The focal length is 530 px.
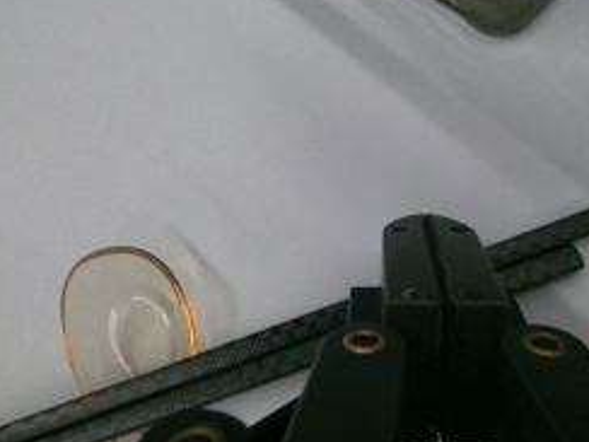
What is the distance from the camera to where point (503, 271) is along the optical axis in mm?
114

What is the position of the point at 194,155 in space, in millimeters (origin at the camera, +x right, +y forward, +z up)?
(-26, 142, 17)

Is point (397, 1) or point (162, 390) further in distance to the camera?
point (397, 1)

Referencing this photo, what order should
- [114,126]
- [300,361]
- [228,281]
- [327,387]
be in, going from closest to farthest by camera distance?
1. [327,387]
2. [300,361]
3. [228,281]
4. [114,126]

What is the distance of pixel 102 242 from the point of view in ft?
0.454

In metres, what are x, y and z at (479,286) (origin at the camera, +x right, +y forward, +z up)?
(0.027, 0.073, -0.010)

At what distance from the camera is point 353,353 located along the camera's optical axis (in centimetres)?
6.7

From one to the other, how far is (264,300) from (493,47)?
90 millimetres

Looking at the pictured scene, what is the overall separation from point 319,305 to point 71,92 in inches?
3.78

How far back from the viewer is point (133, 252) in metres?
0.135

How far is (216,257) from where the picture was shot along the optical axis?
0.131 meters

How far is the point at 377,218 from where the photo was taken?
125 millimetres

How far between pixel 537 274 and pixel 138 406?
9.2 cm

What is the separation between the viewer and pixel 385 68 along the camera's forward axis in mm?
140

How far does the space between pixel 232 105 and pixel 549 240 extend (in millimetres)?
89

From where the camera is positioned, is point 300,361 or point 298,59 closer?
point 300,361

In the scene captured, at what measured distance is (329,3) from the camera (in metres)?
0.152

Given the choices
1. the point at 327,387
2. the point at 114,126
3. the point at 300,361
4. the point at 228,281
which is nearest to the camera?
the point at 327,387

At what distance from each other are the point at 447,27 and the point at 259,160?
64 mm

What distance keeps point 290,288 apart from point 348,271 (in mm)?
14

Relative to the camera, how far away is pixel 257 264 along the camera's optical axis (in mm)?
128

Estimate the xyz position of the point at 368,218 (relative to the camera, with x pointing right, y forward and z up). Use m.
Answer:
(0.018, 0.126, 0.001)

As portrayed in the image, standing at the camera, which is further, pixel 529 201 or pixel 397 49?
pixel 397 49
